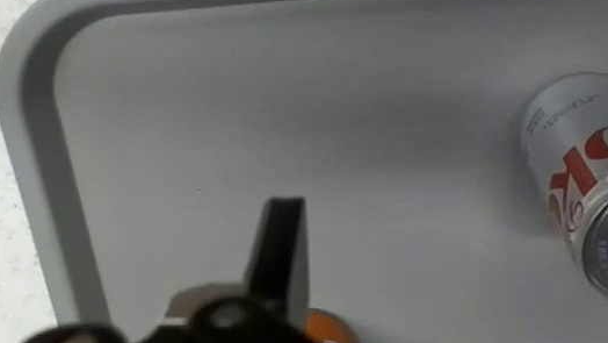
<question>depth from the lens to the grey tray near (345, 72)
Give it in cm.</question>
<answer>37.4 cm</answer>
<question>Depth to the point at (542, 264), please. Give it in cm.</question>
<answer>41.7 cm</answer>
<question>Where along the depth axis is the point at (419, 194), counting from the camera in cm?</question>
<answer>40.1 cm</answer>
